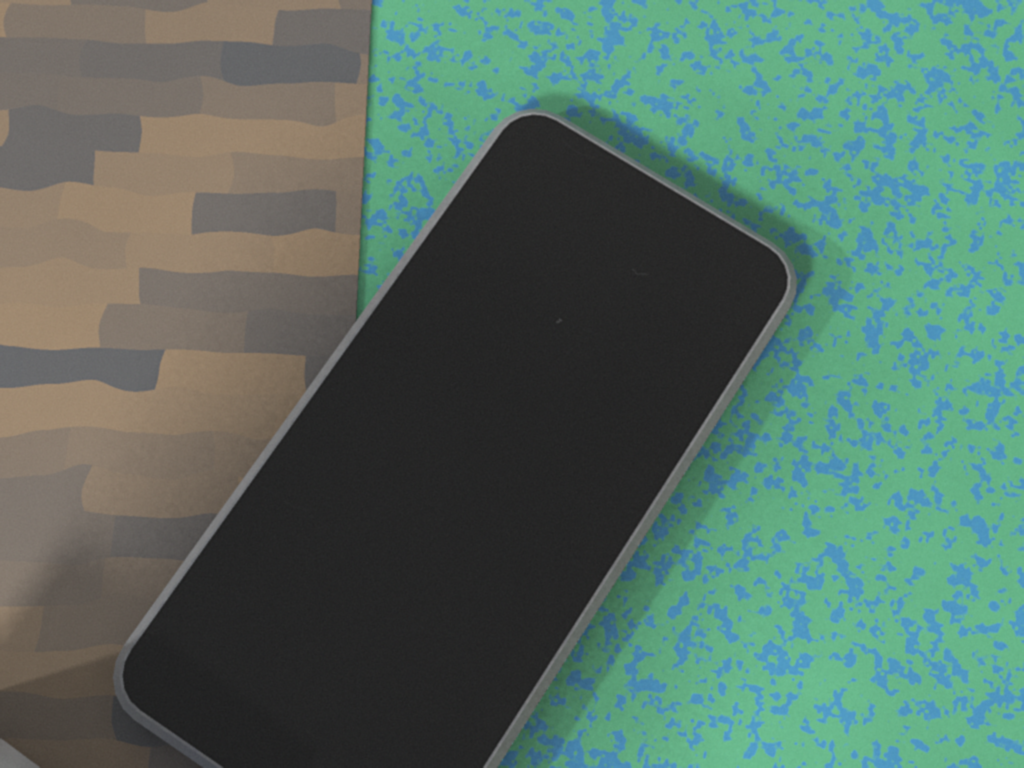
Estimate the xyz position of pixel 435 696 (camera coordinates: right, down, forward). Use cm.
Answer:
(-1.4, 5.6, 29.0)

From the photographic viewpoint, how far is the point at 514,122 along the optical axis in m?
0.321

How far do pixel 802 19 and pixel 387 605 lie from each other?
150mm

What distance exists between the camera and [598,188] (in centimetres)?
31.8

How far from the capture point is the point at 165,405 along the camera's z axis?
0.313 m

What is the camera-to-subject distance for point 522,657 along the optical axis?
292mm

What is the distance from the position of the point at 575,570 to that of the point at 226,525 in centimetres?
6.5

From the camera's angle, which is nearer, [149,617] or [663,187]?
[149,617]

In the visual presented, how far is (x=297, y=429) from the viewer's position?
0.995 ft

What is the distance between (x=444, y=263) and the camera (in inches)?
12.31

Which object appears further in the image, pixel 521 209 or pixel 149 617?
pixel 521 209

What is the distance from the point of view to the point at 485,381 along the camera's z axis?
1.005 ft

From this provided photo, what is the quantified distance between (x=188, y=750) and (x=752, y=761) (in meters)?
0.102

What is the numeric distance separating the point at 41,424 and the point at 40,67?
0.076 metres

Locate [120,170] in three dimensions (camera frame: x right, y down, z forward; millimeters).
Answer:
(-79, -43, 326)

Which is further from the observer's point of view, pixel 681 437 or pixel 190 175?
pixel 190 175

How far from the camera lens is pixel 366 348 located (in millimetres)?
308

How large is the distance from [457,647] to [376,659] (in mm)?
15

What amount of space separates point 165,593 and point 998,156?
0.614ft

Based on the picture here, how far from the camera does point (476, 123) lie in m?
0.331

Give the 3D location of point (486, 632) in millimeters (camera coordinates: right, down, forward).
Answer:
(-5, 45, 293)
